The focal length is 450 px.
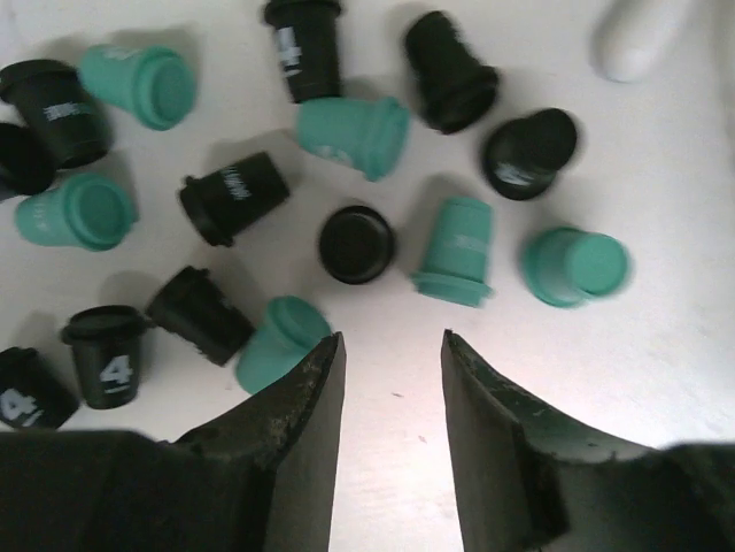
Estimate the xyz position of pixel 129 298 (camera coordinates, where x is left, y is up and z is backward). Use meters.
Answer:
(0.123, -0.011, -0.230)

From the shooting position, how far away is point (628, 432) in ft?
0.689

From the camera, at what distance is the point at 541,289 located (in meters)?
0.198

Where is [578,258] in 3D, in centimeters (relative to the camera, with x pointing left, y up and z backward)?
(-7.9, 0.7, -16.8)

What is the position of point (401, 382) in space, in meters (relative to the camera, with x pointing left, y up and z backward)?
(-0.016, -0.051, -0.219)

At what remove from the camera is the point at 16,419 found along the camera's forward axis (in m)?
0.211

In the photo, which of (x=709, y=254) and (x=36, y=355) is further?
(x=36, y=355)

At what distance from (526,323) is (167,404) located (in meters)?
0.186

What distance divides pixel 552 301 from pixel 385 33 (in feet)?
0.476

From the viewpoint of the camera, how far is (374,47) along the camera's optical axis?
8.23 inches

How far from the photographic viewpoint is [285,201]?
0.716 ft

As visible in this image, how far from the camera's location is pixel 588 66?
0.200 m

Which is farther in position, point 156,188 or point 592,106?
point 156,188

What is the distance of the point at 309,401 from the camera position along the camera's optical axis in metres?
0.085

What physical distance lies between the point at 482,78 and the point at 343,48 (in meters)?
0.072

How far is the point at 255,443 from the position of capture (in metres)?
0.067

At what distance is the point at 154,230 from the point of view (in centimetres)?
22.6

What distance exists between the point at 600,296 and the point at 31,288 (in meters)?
0.274

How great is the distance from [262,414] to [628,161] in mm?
199

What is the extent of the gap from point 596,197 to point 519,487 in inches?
6.99
